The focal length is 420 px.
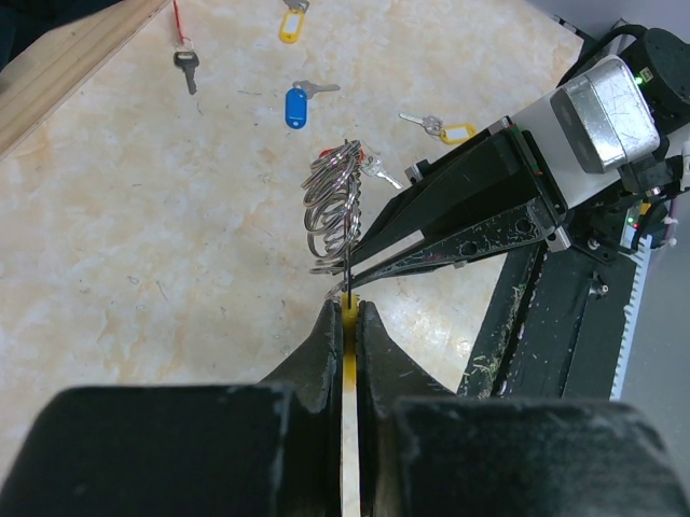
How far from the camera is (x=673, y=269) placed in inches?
20.14

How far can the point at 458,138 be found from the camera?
49.2 centimetres

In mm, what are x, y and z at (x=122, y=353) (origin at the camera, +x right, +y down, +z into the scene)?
(-188, 78, 345)

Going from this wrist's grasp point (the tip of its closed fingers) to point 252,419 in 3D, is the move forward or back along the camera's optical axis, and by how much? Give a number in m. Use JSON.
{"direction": "back", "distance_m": 0.117}

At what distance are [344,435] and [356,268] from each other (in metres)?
0.182

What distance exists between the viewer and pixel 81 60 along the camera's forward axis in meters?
0.386

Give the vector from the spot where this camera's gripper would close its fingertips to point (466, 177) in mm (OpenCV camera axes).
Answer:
(62, -64, 79)

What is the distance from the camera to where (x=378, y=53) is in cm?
50.5

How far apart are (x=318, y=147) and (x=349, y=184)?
0.334 metres

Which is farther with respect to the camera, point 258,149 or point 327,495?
point 258,149

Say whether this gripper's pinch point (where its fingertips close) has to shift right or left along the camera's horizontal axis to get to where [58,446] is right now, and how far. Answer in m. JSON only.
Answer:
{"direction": "left", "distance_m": 0.023}

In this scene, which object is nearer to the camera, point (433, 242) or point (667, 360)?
point (433, 242)

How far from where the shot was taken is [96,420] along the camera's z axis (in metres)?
0.032

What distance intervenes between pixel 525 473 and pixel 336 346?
7.6 centimetres

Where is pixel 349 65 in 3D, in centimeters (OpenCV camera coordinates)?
(-0.1, -22.7, 48.9)

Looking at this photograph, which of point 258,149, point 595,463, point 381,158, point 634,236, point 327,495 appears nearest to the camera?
point 595,463

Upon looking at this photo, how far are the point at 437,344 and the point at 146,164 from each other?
12.93 inches

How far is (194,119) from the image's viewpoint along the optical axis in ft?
1.385

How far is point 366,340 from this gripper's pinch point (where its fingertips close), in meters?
0.042

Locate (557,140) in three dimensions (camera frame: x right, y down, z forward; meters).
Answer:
(0.108, -0.062, 0.217)

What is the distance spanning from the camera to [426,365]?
404mm

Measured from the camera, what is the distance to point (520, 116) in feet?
0.757

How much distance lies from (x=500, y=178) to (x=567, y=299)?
30.2cm

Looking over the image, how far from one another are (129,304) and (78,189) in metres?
0.117

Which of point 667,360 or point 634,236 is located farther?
point 634,236

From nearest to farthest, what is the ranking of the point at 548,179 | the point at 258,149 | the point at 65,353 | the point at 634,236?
the point at 548,179 < the point at 65,353 < the point at 258,149 < the point at 634,236

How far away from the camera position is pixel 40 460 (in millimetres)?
31
